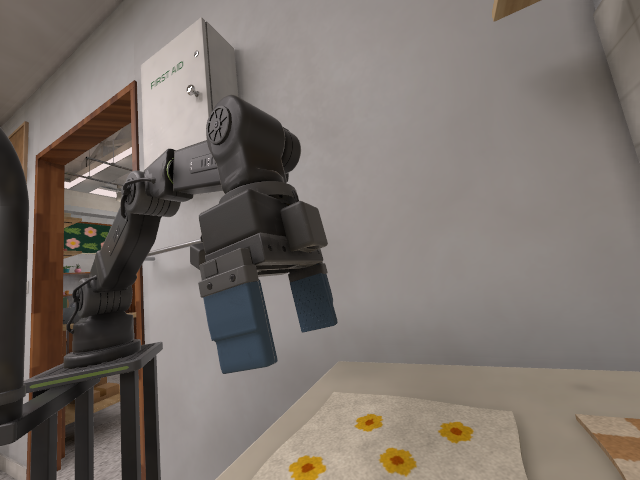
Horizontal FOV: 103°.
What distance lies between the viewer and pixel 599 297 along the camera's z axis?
500mm

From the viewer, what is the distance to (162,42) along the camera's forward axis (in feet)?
4.04

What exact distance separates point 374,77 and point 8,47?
7.947ft

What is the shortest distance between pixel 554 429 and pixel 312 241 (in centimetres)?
31.8

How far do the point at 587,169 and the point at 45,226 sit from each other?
9.138ft

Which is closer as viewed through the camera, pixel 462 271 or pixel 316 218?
pixel 316 218

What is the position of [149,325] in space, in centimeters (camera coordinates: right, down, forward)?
(-76.0, 38.1, 112.8)

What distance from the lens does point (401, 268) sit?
0.67 m

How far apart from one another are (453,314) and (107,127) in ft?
6.88

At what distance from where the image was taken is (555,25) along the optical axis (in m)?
0.56

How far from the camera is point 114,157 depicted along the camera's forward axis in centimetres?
399.1

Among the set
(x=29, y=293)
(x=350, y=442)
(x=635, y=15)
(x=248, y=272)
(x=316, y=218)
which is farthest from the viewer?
(x=29, y=293)

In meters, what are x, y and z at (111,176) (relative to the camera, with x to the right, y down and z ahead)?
(-3.546, -1.080, 4.305)

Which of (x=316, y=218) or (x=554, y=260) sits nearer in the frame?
(x=316, y=218)

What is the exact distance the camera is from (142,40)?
4.312 feet

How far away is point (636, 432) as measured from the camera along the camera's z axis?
9.13 inches

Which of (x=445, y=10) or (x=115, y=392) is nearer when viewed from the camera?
(x=445, y=10)

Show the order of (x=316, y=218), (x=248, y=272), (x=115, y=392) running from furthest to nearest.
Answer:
1. (x=115, y=392)
2. (x=316, y=218)
3. (x=248, y=272)

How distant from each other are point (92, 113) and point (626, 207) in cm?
226.9

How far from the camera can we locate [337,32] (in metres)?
0.80

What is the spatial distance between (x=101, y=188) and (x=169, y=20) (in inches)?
207.63

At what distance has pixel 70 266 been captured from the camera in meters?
4.34

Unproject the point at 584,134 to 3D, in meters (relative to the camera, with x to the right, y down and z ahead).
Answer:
(0.550, -0.219, 0.526)
